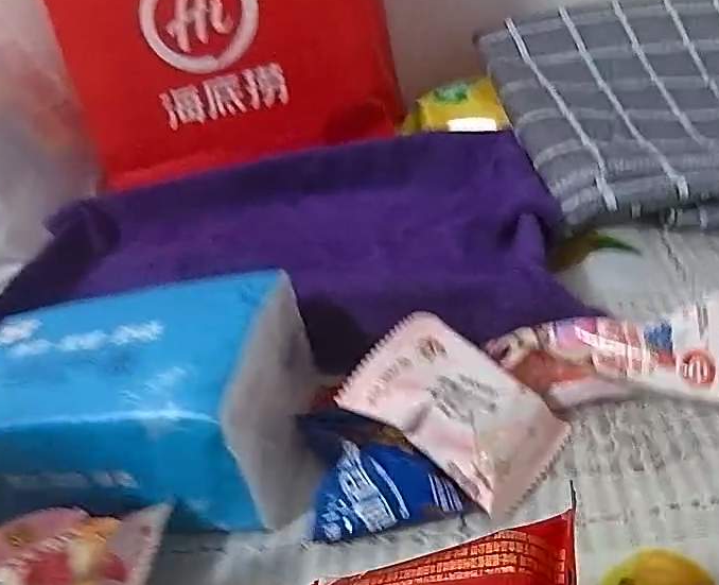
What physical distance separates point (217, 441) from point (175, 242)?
28.7 cm

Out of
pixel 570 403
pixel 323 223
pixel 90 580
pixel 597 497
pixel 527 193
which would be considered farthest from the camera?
pixel 323 223

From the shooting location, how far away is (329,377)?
0.935 ft

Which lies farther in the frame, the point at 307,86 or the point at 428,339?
the point at 307,86

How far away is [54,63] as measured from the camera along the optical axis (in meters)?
0.524

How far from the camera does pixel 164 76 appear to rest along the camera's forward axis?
44.5cm

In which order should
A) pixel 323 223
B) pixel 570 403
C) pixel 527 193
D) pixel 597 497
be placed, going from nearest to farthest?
pixel 597 497 < pixel 570 403 < pixel 527 193 < pixel 323 223

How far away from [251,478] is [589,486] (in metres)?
0.115

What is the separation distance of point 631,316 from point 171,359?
0.198 m

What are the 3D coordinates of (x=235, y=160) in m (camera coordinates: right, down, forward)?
(-0.092, -0.100, 0.478)

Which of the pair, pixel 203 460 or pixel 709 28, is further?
pixel 709 28

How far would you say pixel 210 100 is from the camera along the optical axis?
452 millimetres

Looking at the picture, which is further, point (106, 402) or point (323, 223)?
point (323, 223)

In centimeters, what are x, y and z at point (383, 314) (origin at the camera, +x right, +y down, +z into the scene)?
(1.0, 0.9, 27.2)

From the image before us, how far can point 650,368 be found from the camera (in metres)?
0.214

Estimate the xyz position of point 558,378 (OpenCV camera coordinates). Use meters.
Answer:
(0.072, 0.030, 0.229)

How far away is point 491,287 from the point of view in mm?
259

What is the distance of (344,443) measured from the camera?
223 mm

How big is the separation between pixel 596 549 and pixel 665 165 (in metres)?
0.245

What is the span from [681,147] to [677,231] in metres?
0.061

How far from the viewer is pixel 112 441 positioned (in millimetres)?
209

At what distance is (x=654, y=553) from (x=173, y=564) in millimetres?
167

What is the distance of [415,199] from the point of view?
0.425 m
